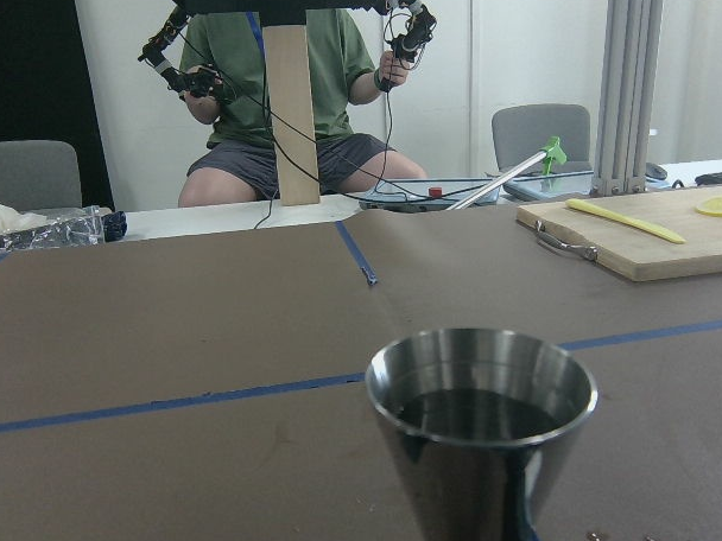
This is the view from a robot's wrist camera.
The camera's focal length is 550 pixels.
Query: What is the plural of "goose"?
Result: The plural of "goose" is "geese".
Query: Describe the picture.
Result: A shiny metal cup stands on a brown surface marked with blue tape, with a wooden board to the right and a seated person in a green shirt holding black devices behind.
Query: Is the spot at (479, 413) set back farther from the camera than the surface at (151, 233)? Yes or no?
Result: no
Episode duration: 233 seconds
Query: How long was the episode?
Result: The episode lasted 233 seconds.
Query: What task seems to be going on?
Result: A seated person seems to be operating a robot by hand-held controllers at a table with a metal cup.
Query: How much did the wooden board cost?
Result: Can't tell from the photo.
